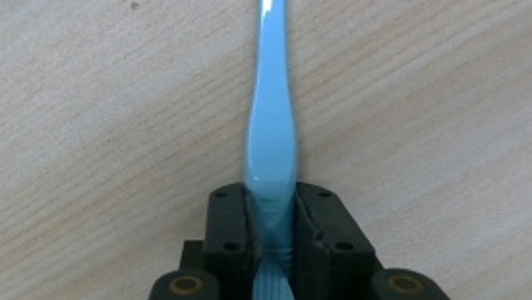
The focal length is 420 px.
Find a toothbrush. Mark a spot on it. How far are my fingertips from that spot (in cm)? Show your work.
Where the fingertips would meet: pixel (271, 215), depth ~ 11.4 cm
Toothbrush: pixel (271, 138), depth ~ 9.7 cm
Forward = object depth - fingertip depth = 9.7 - 11.4 = -1.7 cm
Right of the fingertips ~ -0.1 cm
Down from the fingertips ~ -1.9 cm
Total distance = sqrt(forward**2 + right**2 + down**2) = sqrt((-1.7)**2 + (-0.1)**2 + (-1.9)**2) = 2.6 cm
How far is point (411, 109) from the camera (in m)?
0.102
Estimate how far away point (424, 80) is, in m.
0.101
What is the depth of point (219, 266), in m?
0.072
